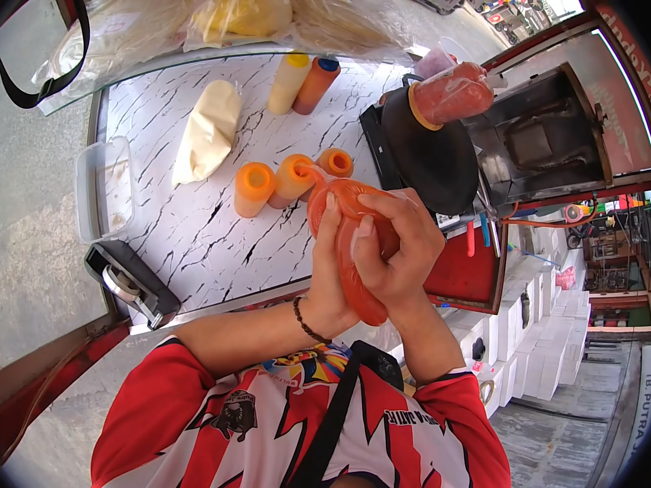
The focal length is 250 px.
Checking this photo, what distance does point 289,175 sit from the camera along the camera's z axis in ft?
1.168

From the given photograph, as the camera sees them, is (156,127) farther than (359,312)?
Yes

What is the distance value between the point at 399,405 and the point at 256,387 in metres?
0.170

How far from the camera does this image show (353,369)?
0.380m

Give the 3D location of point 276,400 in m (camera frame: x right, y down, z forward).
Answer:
(-0.051, 0.168, 0.227)

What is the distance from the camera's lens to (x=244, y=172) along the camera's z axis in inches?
12.87

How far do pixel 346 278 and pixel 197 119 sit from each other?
0.441m

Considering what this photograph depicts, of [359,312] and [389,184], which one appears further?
[389,184]

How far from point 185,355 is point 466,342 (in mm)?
2170

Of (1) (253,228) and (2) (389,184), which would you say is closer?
(1) (253,228)

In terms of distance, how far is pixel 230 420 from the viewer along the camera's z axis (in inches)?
6.97

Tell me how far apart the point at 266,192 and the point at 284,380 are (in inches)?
10.51

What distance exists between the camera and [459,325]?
1.977 meters

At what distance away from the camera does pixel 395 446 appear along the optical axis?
18.2 cm

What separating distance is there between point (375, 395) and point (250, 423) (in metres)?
0.161

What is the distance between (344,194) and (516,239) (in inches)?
173.70

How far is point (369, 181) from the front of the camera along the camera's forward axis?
2.017 feet

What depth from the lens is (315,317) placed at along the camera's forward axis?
249 millimetres

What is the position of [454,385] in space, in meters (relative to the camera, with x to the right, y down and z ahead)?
(0.197, 0.211, 0.295)

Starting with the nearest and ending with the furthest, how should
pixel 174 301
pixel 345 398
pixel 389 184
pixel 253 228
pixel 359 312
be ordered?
pixel 359 312 < pixel 345 398 < pixel 174 301 < pixel 253 228 < pixel 389 184

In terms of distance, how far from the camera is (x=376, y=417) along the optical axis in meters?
0.224

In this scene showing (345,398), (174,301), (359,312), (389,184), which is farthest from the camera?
(389,184)

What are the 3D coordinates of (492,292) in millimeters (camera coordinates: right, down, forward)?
(749, 211, 919)
